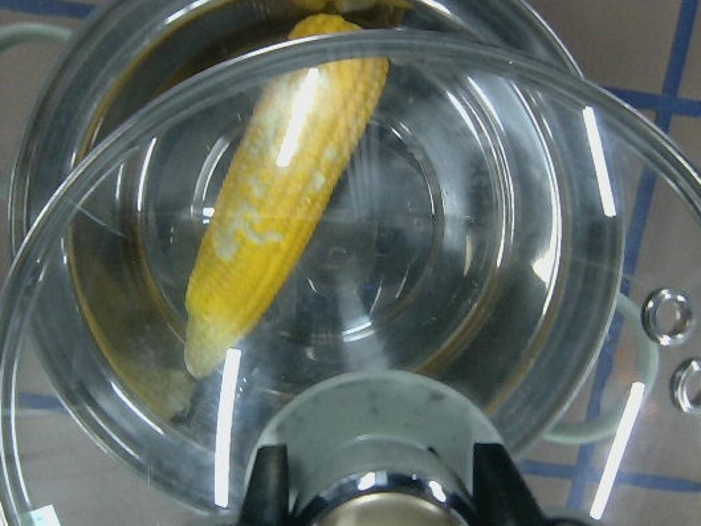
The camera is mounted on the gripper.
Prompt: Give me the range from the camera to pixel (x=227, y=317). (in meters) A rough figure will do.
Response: ~0.26 meters.

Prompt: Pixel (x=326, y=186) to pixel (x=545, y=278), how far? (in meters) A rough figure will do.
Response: ~0.10 meters.

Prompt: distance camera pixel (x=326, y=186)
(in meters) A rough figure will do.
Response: ~0.26 meters.

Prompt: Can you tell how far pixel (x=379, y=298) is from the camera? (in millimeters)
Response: ~299 millimeters.

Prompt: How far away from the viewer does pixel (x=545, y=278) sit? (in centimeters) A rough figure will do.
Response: ~26 centimeters.

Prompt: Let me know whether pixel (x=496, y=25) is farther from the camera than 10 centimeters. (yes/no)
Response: Yes.

